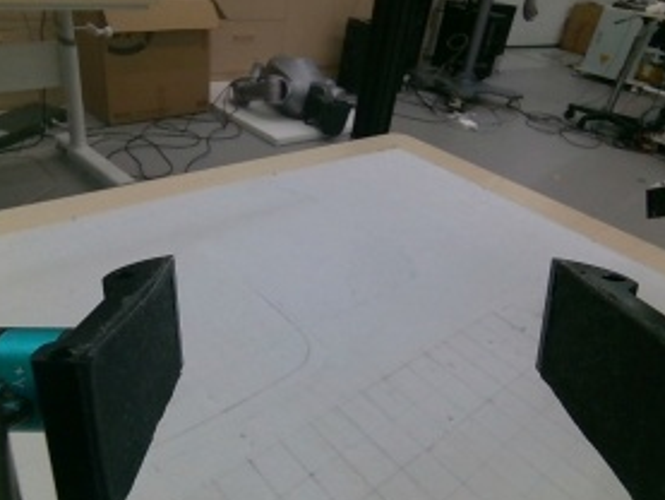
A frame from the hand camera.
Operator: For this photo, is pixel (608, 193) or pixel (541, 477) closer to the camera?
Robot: Closer: pixel (541, 477)
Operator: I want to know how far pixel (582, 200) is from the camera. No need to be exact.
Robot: Roughly 239 centimetres.
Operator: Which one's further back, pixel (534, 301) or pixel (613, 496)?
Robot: Pixel (534, 301).
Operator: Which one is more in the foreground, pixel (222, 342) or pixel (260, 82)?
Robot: Should be pixel (222, 342).
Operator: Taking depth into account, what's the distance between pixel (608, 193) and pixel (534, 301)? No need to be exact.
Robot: They're about 242 centimetres apart.
